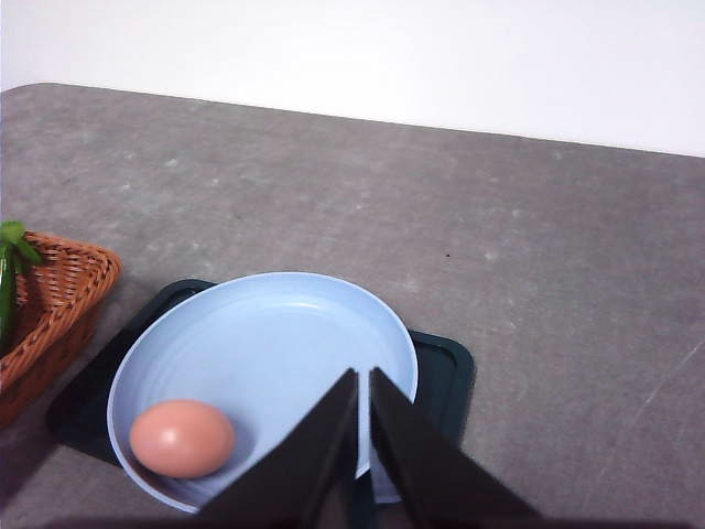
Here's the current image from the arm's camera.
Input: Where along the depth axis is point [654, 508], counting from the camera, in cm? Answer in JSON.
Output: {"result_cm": 29.1}
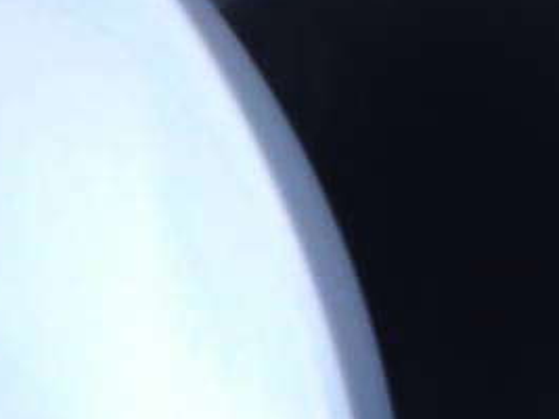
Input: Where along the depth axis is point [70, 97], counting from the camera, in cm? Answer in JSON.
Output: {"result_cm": 15.2}
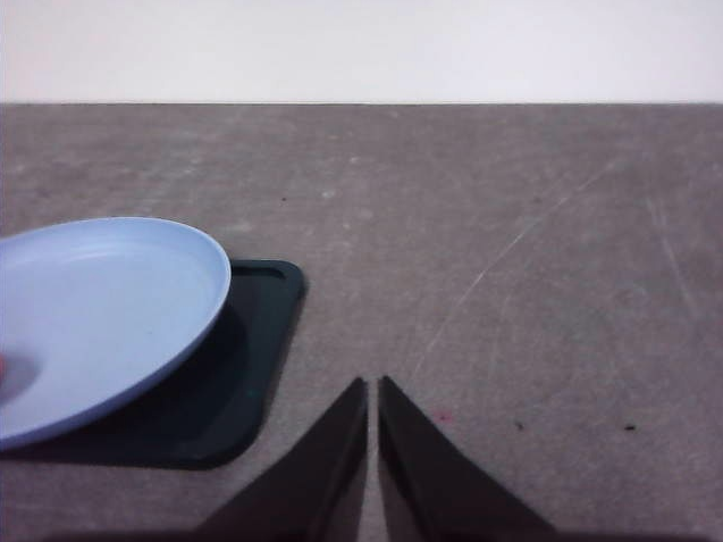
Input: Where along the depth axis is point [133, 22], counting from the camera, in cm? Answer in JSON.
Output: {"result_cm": 68.2}
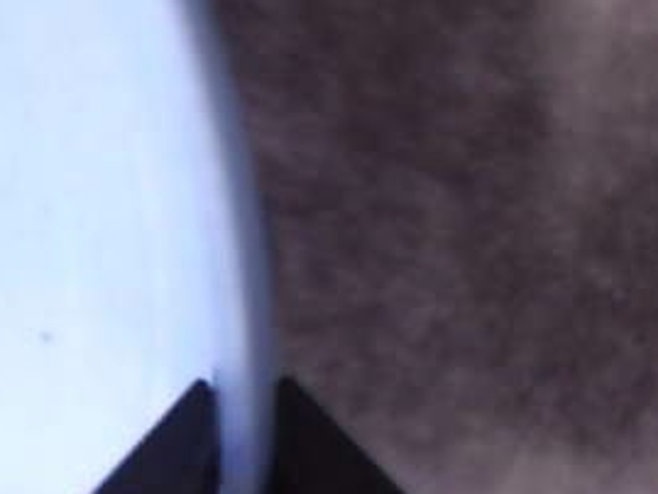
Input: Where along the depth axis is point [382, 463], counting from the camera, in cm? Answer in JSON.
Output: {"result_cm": 13.7}
